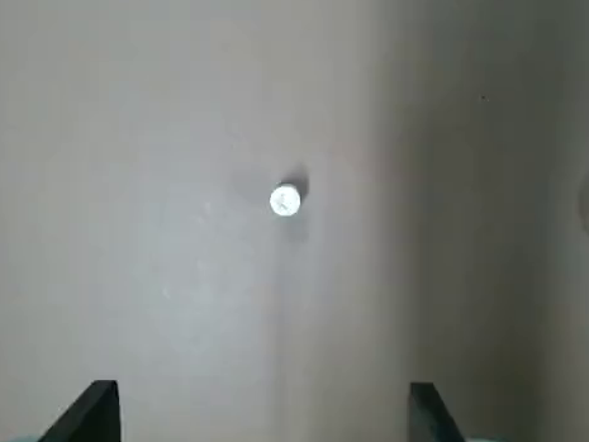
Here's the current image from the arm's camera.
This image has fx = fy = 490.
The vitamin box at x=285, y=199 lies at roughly 549 mm from the camera.
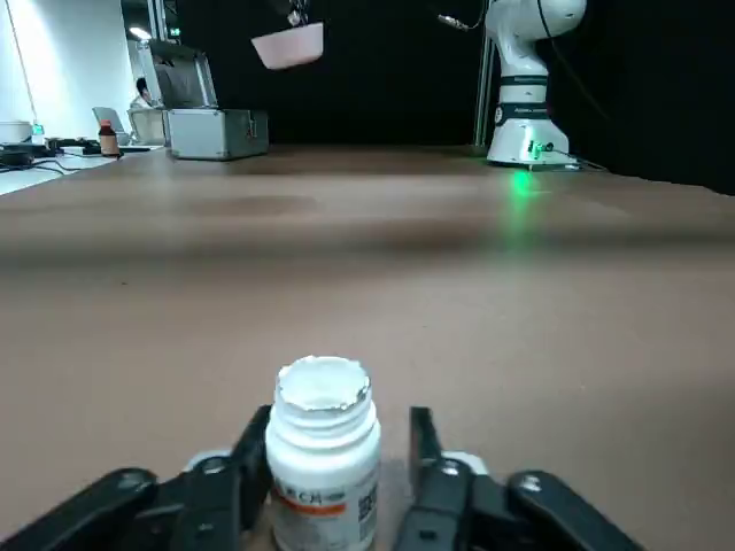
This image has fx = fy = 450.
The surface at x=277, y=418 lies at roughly 119 mm from the camera.
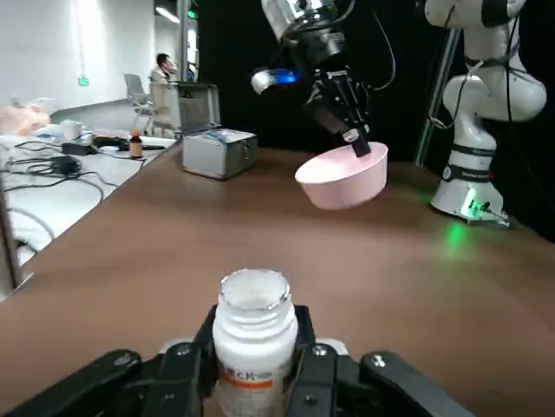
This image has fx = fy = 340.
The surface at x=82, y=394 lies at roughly 87 mm from the camera.
